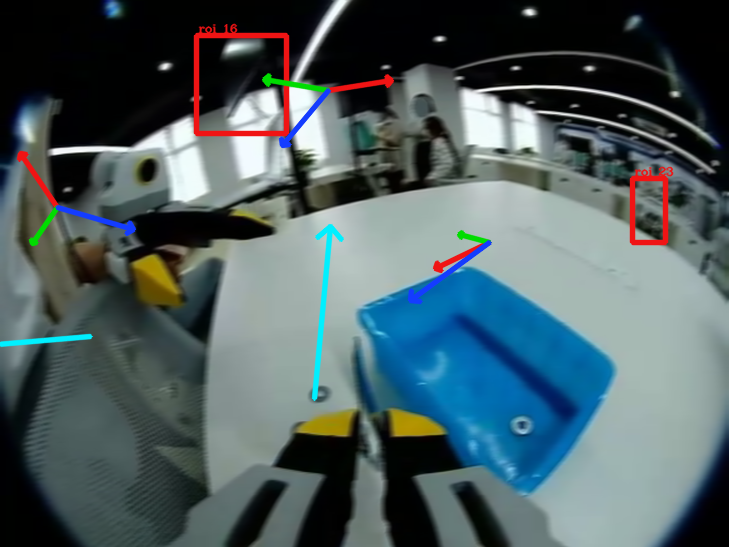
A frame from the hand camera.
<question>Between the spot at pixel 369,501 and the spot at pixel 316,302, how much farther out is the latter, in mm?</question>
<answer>196</answer>
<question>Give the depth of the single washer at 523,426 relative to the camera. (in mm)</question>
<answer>118</answer>
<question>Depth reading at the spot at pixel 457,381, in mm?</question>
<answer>168</answer>
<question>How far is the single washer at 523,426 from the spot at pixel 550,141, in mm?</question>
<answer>7433</answer>
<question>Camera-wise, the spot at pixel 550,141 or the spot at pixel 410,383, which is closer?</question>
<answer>spot at pixel 410,383</answer>
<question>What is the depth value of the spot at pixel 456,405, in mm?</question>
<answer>149</answer>
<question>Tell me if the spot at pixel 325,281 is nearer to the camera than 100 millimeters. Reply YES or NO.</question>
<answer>NO</answer>
